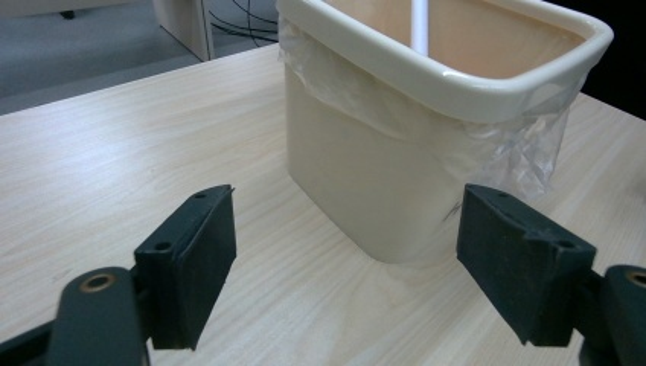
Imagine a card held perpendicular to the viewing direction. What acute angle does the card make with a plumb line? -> 46 deg.
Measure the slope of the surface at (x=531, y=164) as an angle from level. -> 33 deg.
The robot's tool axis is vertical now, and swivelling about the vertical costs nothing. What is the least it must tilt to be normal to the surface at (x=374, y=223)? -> 89 deg.
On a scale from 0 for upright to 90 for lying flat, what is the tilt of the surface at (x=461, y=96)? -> 13 deg.
